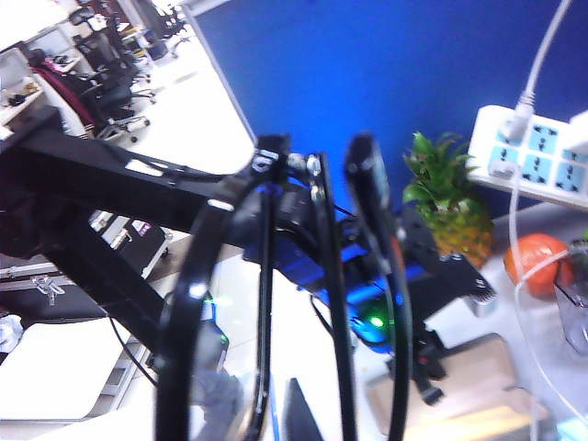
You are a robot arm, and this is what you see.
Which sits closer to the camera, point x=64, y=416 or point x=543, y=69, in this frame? point x=543, y=69
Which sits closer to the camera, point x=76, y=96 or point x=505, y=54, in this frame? point x=505, y=54
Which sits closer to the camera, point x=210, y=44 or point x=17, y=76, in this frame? point x=210, y=44
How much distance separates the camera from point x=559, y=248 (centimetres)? 50.0 centimetres
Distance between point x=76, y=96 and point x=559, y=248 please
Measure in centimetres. 448.1 centimetres
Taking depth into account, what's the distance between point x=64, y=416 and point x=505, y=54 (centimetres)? 183.3 centimetres
